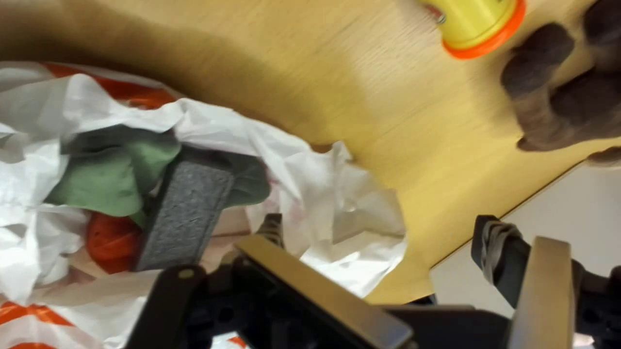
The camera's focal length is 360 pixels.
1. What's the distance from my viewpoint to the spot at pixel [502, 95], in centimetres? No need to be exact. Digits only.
33
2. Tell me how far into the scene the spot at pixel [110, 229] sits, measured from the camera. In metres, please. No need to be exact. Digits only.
0.30
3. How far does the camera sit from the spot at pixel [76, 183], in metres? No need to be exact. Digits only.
0.25
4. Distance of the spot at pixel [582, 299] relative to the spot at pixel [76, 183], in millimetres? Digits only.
283
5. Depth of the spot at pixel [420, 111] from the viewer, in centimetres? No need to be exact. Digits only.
33
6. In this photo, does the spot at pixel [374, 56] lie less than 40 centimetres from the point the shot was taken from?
yes
